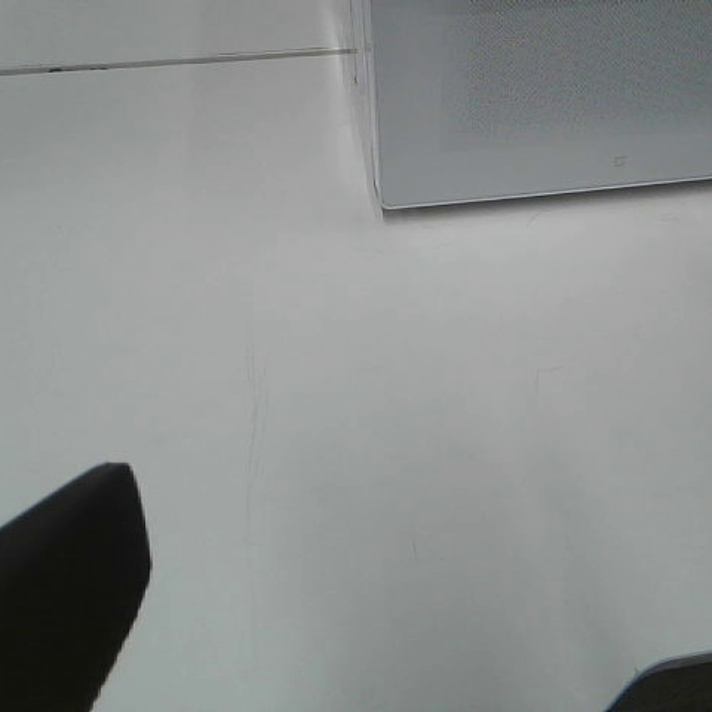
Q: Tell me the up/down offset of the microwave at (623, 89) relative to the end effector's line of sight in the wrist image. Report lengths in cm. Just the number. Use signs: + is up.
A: +4.5
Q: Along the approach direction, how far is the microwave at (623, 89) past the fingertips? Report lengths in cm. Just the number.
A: 39.8
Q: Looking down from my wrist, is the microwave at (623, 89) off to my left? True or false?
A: false
